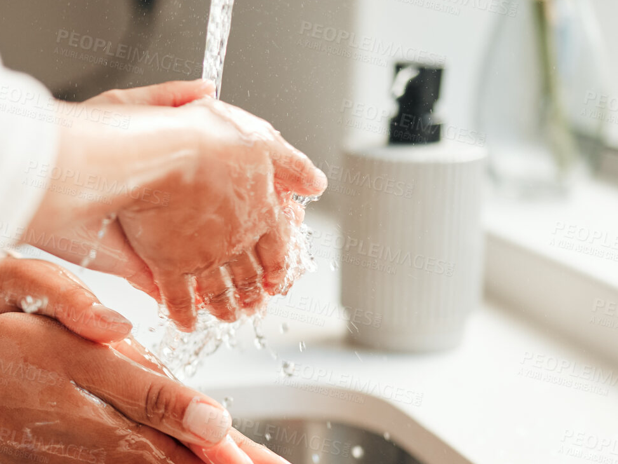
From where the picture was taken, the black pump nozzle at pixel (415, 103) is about 867 mm away.
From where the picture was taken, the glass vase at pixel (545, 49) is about 1049 mm away.
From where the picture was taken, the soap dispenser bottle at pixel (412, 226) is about 889 mm away.
